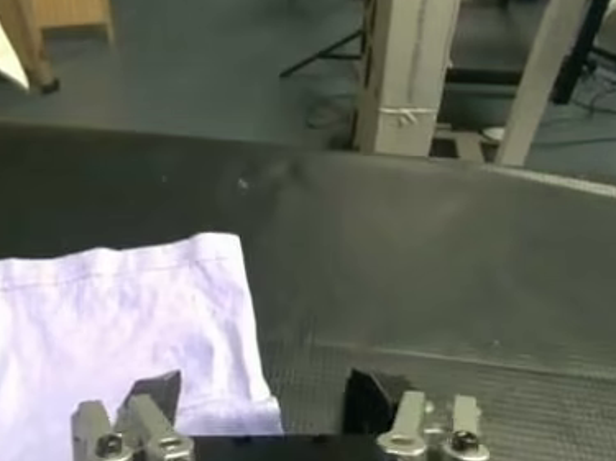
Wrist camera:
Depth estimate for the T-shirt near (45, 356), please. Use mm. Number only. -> 221
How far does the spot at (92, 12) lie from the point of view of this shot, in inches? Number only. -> 91.0
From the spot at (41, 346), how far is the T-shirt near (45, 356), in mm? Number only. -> 6
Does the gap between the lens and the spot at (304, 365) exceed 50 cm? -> no
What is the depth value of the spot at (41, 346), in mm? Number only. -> 225
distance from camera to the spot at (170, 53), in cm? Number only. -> 235.8
